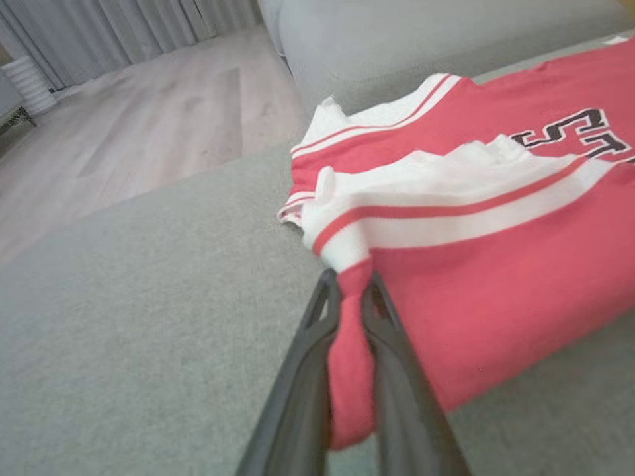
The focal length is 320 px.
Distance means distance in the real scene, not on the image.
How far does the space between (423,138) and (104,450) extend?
246mm

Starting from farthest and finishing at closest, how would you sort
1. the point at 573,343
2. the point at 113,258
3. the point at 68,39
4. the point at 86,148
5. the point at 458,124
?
the point at 68,39
the point at 86,148
the point at 113,258
the point at 458,124
the point at 573,343

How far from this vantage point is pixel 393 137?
0.236 meters

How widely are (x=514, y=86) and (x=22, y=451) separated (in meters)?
0.378

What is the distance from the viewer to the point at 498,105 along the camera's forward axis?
9.14 inches

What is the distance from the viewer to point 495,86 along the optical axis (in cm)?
24.8

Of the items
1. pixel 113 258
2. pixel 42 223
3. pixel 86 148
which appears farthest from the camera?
pixel 86 148

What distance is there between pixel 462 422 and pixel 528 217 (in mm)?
83

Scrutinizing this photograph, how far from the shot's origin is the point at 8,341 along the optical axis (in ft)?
0.718

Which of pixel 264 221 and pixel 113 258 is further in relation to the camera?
pixel 113 258

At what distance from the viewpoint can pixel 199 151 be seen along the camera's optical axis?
1298 mm

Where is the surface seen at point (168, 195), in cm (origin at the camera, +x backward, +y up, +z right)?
(-30.8, 3.9, -13.5)

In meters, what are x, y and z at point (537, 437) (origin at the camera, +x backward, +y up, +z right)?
(-0.095, -0.066, 0.072)

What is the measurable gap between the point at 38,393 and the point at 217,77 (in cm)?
218.1

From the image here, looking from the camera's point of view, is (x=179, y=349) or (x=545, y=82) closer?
(x=179, y=349)

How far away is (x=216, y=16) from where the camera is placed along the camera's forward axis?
3007 mm

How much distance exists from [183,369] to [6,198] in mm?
1869

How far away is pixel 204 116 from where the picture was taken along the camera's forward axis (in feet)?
5.192

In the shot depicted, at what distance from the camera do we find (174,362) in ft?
0.524

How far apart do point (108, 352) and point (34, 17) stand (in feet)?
12.876

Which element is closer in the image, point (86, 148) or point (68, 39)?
point (86, 148)

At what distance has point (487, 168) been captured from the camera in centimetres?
15.5

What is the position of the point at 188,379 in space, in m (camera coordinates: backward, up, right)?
(-0.150, -0.065, -0.059)
